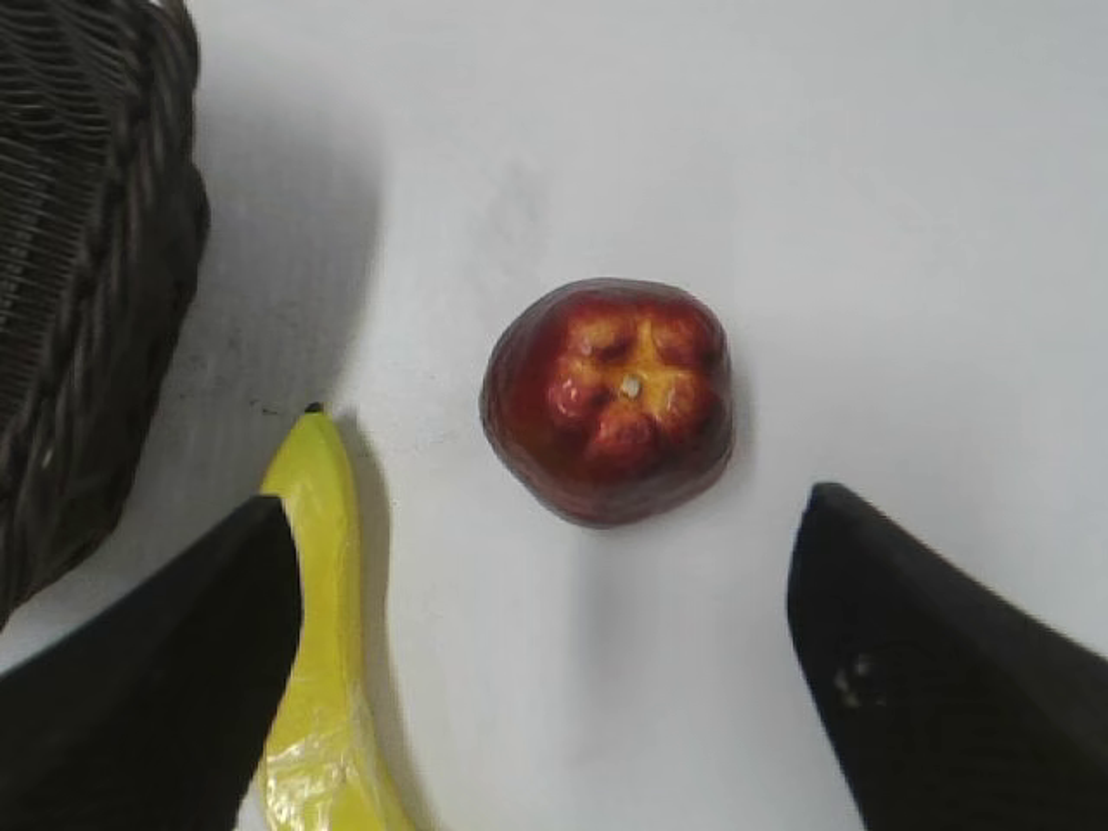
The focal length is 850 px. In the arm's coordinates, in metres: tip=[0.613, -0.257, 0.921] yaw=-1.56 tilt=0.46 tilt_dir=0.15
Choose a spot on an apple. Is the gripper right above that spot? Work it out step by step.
Apple: at (608, 400)
Spot straight below the gripper: (568, 498)
Offset right in the picture ≈ 0.010 m
Offset up in the picture ≈ 0.024 m
Picture right, in the arm's axes = (cos(yaw), sin(yaw)) = (cos(-1.56), sin(-1.56)) = (0.011, -1.000)
Picture up, in the arm's axes = (-sin(yaw), cos(yaw)) = (1.000, 0.011)
Move = offset right × picture right + offset up × picture up = 0.010 × (0.011, -1.000) + 0.024 × (1.000, 0.011) = (0.024, -0.010) m
Goal = tip + move = (0.613, -0.257) + (0.024, -0.010) = (0.637, -0.267) m
Length of the move = √(0.024² + (-0.010)²) = 0.026 m
Lined up (within 0.02 m)? 0.026 ≥ 0.02, so no
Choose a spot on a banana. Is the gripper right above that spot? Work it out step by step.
Banana: at (328, 643)
Spot straight below the gripper: (568, 498)
Offset right in the picture ≈ -0.066 m
Offset up in the picture ≈ -0.041 m
Picture right, in the arm's axes = (cos(yaw), sin(yaw)) = (cos(-1.56), sin(-1.56)) = (0.011, -1.000)
Picture up, in the arm's axes = (-sin(yaw), cos(yaw)) = (1.000, 0.011)
Move = offset right × picture right + offset up × picture up = -0.066 × (0.011, -1.000) + (-0.041) × (1.000, 0.011) = (-0.042, 0.066) m
Goal = tip + move = (0.613, -0.257) + (-0.042, 0.066) = (0.571, -0.191) m
Length of the move = √((-0.042)² + 0.066²) = 0.078 m
Lined up (within 0.02 m)? 0.078 ≥ 0.02, so no
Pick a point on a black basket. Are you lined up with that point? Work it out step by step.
Black basket: at (78, 276)
Spot straight below the gripper: (568, 498)
Offset right in the picture ≈ -0.093 m
Offset up in the picture ≈ 0.049 m
Picture right, in the arm's axes = (cos(yaw), sin(yaw)) = (cos(-1.56), sin(-1.56)) = (0.011, -1.000)
Picture up, in the arm's axes = (-sin(yaw), cos(yaw)) = (1.000, 0.011)
Move = offset right × picture right + offset up × picture up = -0.093 × (0.011, -1.000) + 0.049 × (1.000, 0.011) = (0.048, 0.094) m
Goal = tip + move = (0.613, -0.257) + (0.048, 0.094) = (0.661, -0.163) m
Length of the move = √(0.048² + 0.094²) = 0.106 m
Lined up (within 0.02 m)? 0.106 ≥ 0.02, so no
